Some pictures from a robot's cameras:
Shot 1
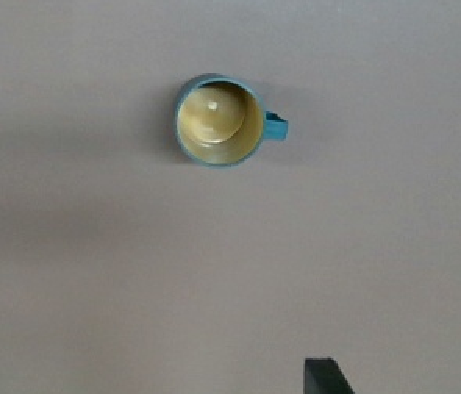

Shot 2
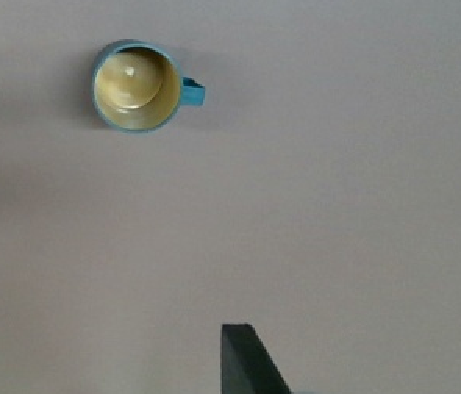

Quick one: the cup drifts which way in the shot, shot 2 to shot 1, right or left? right
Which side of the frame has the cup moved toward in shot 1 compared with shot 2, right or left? right
